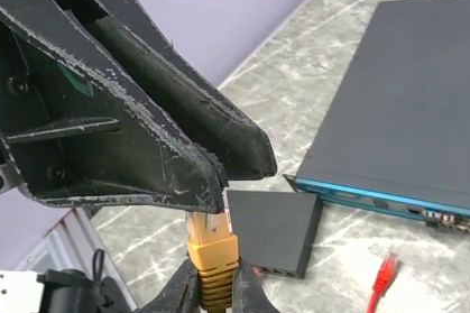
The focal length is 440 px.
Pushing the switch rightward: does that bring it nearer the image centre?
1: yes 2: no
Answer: 2
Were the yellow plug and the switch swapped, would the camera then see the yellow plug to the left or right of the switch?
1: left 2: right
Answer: 2
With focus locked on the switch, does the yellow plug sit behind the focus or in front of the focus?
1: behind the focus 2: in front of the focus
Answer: 2
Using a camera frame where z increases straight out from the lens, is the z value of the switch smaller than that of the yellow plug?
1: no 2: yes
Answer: 1
